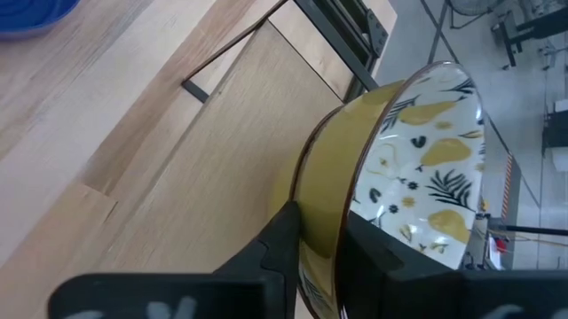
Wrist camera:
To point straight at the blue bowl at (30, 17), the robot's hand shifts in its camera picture up.
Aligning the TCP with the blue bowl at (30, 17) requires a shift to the left.
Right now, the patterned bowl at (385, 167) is 73 millimetres from the gripper tips.
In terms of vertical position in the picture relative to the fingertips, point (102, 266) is further down.
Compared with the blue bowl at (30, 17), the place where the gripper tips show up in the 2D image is lower.
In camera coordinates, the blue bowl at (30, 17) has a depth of 223 millimetres.
